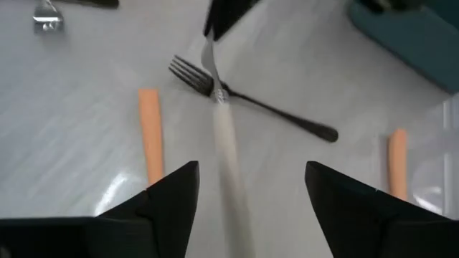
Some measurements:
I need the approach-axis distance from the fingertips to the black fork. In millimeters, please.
Approx. 178 millimetres.
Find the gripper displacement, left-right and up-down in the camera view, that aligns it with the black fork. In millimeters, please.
Move 49 millimetres left and 19 millimetres up.
